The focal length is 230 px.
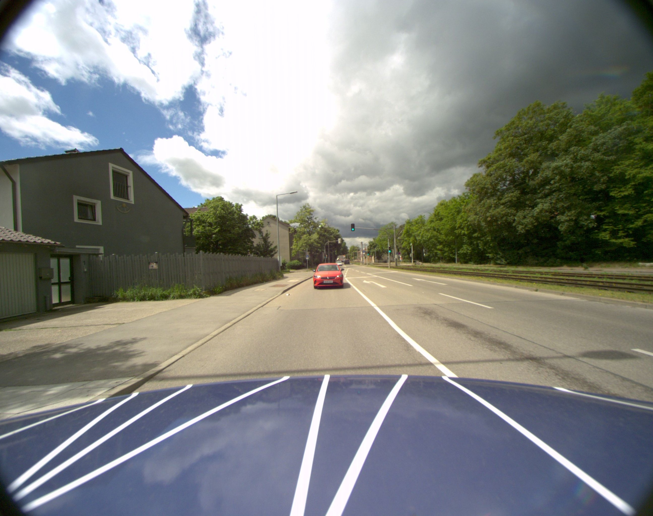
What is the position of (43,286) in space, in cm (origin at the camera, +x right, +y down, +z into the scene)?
(-1040, 95, 839)

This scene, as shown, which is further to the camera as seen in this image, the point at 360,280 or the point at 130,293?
the point at 360,280

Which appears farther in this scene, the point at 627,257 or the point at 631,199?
the point at 627,257

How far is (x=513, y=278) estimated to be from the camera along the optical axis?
46.9 feet

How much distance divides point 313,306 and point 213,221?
3316 cm

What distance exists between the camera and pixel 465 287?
1173 cm

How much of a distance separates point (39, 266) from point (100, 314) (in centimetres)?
286

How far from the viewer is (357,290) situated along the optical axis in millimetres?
12575

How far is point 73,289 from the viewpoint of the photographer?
964 centimetres

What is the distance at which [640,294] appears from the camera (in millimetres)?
7964

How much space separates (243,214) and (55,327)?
111ft

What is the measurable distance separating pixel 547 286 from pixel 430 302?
279 inches

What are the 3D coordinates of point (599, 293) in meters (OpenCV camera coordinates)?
(10.22, 1.24, 8.61)

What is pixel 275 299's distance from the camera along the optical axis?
33.6 ft

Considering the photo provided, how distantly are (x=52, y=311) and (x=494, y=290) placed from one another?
1808 centimetres

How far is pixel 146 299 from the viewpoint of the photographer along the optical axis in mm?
9869

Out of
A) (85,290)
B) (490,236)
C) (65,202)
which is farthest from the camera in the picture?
(490,236)

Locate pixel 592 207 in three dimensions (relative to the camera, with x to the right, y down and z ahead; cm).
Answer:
(2262, -452, 1959)

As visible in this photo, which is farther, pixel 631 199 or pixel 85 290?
pixel 631 199

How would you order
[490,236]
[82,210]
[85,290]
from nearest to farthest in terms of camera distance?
[85,290], [82,210], [490,236]

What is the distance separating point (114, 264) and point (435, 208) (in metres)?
59.3

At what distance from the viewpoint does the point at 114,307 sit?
941 centimetres

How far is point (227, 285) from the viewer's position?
40.1 feet
